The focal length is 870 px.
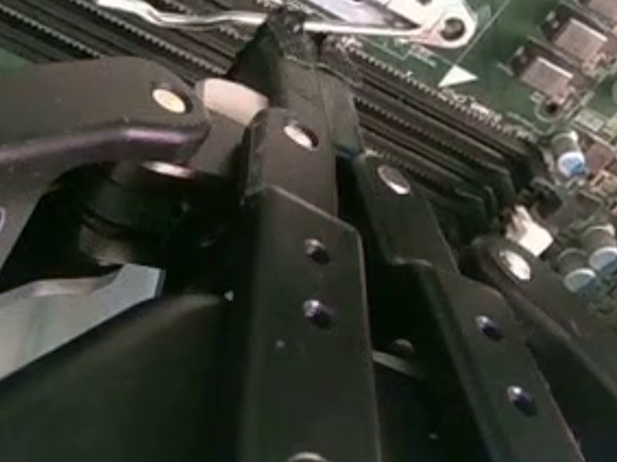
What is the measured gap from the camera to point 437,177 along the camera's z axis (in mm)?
212

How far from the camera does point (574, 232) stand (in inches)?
8.89

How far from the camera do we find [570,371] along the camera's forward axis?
10.9 cm

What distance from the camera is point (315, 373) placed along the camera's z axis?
0.077 meters

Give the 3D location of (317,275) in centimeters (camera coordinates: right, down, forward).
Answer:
(0.1, 0.4, 8.9)

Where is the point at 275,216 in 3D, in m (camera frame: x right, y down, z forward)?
(-0.004, -0.002, 0.095)

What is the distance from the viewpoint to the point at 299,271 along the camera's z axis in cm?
8.9

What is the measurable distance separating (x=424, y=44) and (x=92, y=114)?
0.110m

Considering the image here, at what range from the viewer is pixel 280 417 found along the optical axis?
7.0 centimetres

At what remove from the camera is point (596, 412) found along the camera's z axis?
10.7 cm

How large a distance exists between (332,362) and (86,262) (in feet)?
0.136

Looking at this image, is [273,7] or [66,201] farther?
[273,7]

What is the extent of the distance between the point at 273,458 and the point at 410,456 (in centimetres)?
2.2

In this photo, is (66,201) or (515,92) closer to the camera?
(66,201)

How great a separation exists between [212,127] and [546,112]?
0.359ft

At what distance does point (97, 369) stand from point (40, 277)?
0.104 ft

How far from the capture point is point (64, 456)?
0.066 m

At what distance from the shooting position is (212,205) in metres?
0.113

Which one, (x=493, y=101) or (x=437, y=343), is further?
(x=493, y=101)

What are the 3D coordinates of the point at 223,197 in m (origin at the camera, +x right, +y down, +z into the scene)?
(-0.011, -0.004, 0.112)
